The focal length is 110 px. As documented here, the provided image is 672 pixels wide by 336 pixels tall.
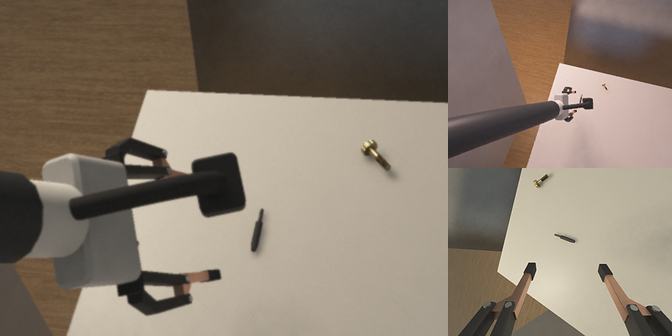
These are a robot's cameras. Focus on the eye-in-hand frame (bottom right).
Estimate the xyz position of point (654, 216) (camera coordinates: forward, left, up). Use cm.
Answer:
(16.5, -14.2, 5.3)

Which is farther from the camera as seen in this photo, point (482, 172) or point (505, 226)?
point (505, 226)

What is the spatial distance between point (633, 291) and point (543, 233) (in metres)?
0.212

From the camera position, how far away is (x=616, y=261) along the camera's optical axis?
0.615 feet

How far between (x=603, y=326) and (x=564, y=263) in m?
0.132

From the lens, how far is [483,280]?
211.1 cm

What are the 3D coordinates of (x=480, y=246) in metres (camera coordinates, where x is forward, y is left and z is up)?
(0.572, 0.413, 0.028)

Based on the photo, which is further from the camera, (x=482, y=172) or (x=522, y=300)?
(x=482, y=172)

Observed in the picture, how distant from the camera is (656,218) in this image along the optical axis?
0.164m

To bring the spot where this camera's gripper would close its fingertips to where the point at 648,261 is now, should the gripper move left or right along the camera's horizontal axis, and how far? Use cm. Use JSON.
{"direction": "right", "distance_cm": 12.4}

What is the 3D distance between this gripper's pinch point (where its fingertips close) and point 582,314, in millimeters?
134

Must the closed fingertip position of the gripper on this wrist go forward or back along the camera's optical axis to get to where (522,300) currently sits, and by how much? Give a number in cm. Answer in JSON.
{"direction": "back", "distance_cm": 4.1}

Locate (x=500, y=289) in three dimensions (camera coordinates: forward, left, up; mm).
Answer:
(1822, 982, -620)

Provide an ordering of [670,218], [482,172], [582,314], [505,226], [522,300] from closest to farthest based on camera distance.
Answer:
[522,300] → [670,218] → [582,314] → [482,172] → [505,226]

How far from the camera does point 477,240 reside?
1.812ft

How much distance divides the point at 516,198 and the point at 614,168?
26.8cm

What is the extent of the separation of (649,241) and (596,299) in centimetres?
12.8

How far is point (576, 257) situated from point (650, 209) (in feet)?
0.466

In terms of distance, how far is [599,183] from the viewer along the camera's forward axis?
0.209m

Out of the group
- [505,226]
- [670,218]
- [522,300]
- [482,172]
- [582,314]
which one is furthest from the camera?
[505,226]

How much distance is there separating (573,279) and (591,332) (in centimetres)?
9.9

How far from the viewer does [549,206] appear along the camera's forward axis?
267mm

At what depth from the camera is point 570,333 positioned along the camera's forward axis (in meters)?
0.639

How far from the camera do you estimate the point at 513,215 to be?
335mm

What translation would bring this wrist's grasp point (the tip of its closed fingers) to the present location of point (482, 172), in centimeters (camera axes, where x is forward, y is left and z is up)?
(35.7, 35.4, 37.3)

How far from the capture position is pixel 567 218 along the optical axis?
9.46 inches
